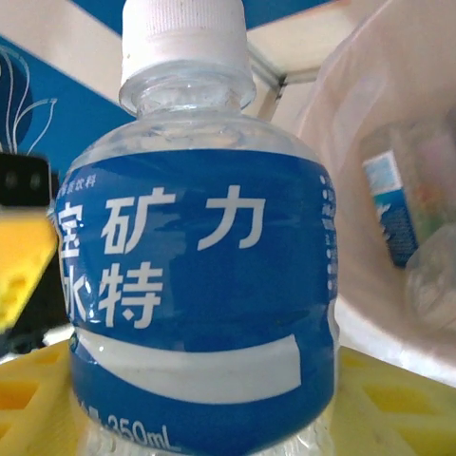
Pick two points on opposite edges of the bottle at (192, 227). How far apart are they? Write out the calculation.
True size ≈ 5.4 cm
Edges: (59, 229), (335, 226)
Size in the image = √((335 - 59)² + (229 - 226)²) = 276 px
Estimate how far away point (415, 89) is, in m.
0.295
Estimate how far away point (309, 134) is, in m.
0.274
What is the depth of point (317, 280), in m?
0.067
